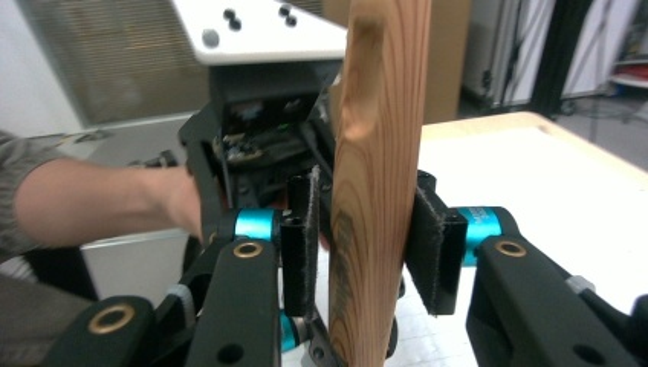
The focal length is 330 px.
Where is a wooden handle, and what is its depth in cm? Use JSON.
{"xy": [385, 64], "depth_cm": 7.0}
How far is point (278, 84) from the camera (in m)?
0.138
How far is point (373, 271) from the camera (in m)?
0.085
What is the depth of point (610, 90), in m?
2.211
